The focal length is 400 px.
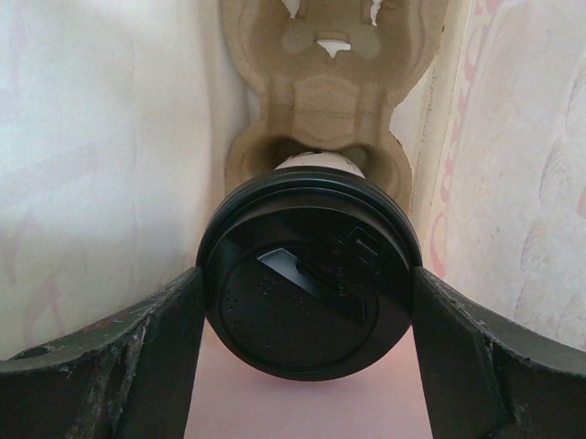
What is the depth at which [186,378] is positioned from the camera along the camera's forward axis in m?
0.120

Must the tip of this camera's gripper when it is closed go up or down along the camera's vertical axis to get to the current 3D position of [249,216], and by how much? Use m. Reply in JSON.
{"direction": "up", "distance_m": 0.022}

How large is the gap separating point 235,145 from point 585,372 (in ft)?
0.676

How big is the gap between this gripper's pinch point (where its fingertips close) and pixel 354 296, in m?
0.022

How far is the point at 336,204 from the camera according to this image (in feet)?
0.421

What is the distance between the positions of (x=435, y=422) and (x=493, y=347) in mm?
49

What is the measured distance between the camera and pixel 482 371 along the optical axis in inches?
3.16

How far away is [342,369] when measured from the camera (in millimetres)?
141

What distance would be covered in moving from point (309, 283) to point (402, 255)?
0.032 m

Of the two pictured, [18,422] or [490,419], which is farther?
[490,419]

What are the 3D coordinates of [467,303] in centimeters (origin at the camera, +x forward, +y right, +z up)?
(10.4, 4.7, -2.3)

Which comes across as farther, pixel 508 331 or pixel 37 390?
pixel 508 331

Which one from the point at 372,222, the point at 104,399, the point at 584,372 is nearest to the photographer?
the point at 584,372

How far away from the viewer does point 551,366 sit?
0.062 m

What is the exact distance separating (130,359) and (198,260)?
0.192 feet

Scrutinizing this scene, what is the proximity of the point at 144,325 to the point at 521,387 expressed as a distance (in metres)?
0.079

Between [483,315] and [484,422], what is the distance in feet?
0.087

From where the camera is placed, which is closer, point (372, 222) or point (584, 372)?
point (584, 372)

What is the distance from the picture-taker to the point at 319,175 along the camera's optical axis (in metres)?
0.134

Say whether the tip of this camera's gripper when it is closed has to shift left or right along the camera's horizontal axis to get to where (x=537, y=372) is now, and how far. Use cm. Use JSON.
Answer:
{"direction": "right", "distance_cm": 3.3}

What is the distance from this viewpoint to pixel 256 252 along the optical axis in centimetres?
13.2

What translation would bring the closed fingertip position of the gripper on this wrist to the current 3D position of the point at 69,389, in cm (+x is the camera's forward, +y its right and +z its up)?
(-8.4, -4.2, -0.5)

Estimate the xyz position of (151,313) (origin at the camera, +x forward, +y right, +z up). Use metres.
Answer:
(0.099, -0.034, -0.023)

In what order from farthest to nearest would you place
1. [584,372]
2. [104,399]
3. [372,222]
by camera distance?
[372,222] → [104,399] → [584,372]

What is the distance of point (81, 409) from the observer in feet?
0.221

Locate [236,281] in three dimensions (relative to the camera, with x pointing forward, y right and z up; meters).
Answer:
(0.135, -0.019, -0.021)

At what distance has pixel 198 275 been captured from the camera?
13.4cm
